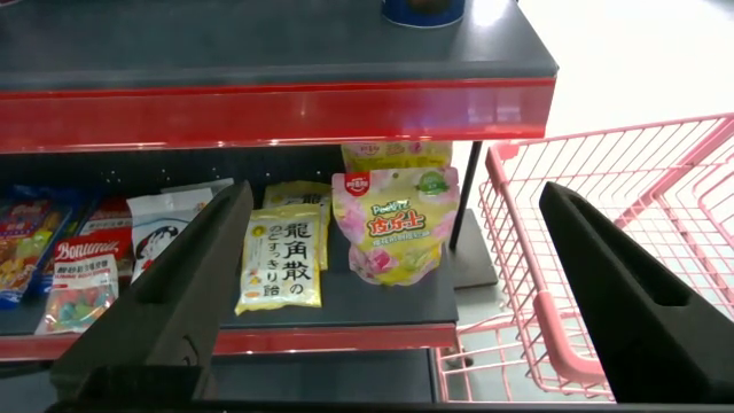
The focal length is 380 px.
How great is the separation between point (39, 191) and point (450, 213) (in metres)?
0.776

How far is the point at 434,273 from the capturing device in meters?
0.636

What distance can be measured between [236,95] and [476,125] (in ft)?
0.599

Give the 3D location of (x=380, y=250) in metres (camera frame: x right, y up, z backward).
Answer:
(0.023, -0.067, -0.558)

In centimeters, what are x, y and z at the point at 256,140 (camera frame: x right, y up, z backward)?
(-8.4, 5.1, -29.1)

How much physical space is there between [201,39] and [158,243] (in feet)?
1.438

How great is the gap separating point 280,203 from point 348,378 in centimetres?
45.4

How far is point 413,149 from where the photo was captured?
1.900 feet

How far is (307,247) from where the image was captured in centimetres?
62.7

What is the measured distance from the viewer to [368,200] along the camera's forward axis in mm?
513

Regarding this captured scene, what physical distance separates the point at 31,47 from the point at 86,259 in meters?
0.429

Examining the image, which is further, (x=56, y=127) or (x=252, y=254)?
(x=252, y=254)

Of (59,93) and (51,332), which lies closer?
(59,93)

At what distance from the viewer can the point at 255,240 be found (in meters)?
0.639

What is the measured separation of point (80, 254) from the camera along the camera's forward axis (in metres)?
0.615

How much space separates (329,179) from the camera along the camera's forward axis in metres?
0.736

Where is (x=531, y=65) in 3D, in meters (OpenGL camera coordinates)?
(0.119, 0.099, -0.264)

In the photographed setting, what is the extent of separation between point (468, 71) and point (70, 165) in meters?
0.790

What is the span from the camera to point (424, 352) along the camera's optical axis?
0.907 meters

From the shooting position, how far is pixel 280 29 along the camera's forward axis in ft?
0.990

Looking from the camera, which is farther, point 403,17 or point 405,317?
point 405,317
